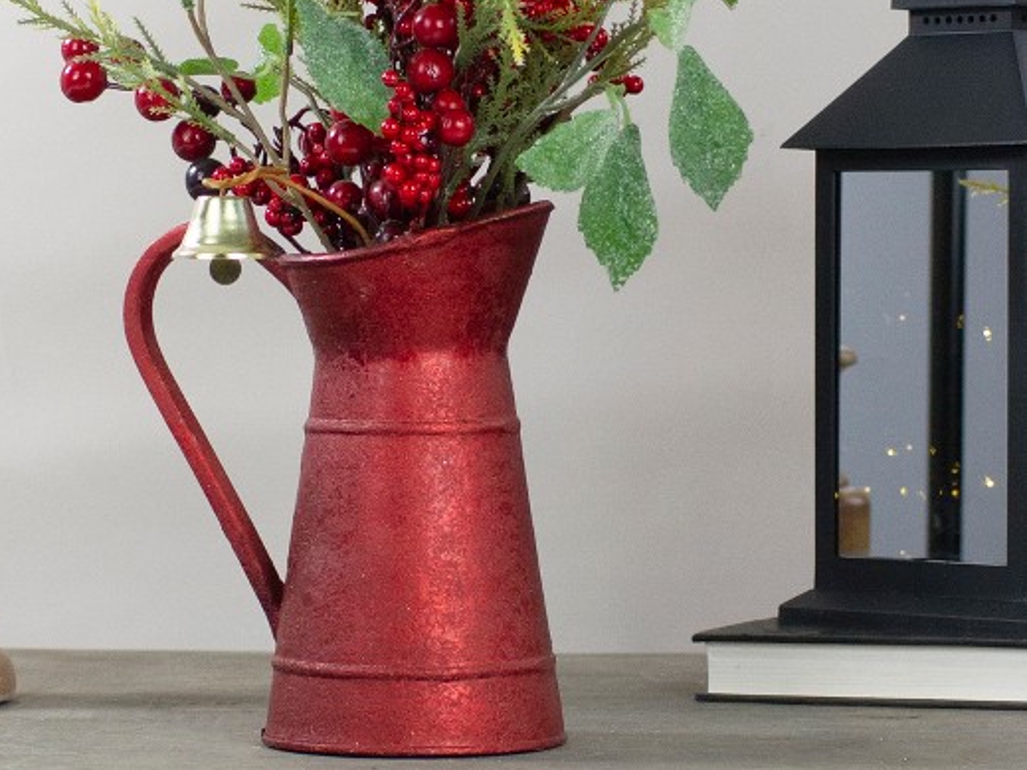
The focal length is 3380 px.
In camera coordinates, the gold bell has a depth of 1.2 m.
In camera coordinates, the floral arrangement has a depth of 1.2 m.
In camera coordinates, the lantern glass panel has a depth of 1.3 m.
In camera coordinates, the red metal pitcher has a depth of 1.2 m.
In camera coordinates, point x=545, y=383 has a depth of 1.6 m.
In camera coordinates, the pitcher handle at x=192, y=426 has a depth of 1.2 m.
